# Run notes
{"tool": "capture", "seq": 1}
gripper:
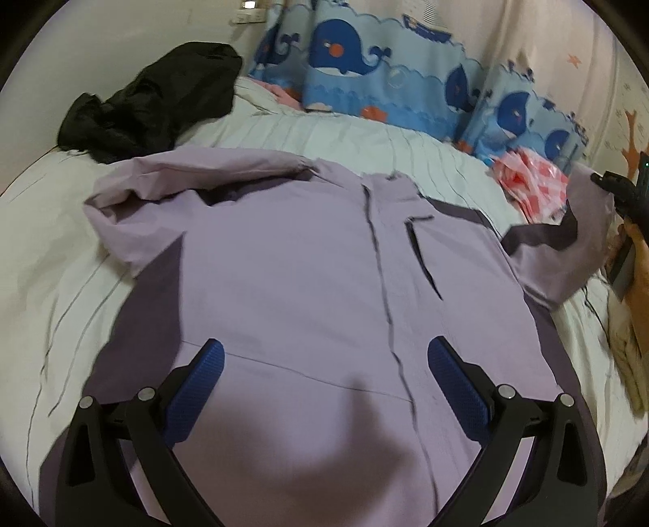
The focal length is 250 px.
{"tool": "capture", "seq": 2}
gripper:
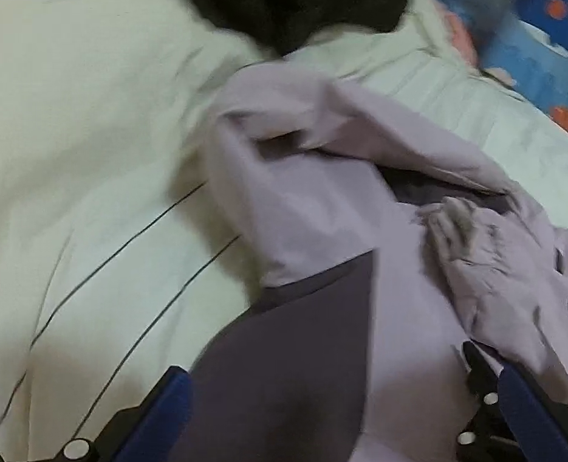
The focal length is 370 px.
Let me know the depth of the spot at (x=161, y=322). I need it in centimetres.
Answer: about 21.0 cm
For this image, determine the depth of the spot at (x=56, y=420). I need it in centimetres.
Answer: about 15.0 cm
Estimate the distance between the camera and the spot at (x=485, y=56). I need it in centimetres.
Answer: about 74.6 cm
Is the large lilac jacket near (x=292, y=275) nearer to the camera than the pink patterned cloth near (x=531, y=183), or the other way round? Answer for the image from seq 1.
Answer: the large lilac jacket
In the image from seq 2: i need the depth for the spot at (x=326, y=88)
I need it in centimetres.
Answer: about 25.5 cm
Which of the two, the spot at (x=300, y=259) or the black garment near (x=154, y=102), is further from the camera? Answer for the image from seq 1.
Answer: the black garment near (x=154, y=102)
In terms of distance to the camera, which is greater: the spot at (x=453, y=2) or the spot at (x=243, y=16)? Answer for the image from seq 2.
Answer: the spot at (x=453, y=2)
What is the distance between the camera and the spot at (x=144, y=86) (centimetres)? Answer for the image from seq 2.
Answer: about 29.2 cm
